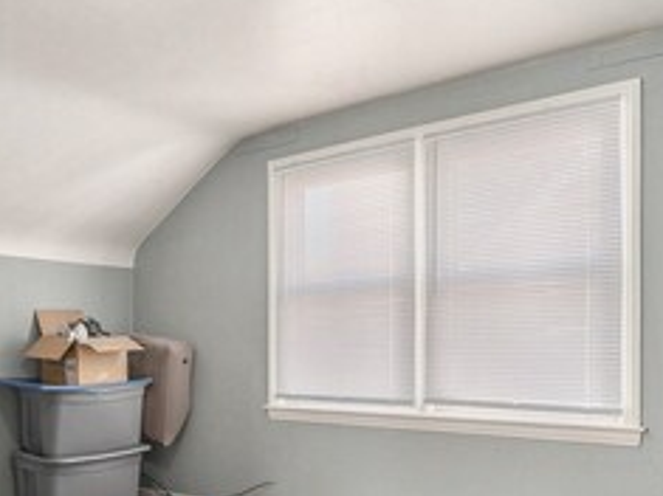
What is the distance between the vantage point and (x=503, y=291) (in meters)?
3.83

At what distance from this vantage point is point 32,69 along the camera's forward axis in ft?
10.9

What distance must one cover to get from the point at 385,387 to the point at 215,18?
2.11m

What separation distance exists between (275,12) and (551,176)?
4.98 feet

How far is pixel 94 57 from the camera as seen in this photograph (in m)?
3.34

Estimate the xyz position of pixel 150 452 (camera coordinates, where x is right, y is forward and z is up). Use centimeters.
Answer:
(-127, 488, -143)

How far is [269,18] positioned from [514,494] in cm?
244

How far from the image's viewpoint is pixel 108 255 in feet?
16.6

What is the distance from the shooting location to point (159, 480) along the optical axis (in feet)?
15.9

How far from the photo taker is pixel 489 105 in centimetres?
397

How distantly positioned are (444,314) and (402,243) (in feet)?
1.50

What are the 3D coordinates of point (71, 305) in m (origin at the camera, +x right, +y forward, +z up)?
(-1.77, 4.75, -0.39)

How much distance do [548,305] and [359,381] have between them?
3.53ft

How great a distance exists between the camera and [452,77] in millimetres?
4063

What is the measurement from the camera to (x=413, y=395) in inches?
159

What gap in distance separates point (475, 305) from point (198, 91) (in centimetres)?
177

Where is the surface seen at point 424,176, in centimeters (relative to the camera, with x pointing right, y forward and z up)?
(43, 411, 34)

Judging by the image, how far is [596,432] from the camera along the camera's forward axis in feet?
11.5
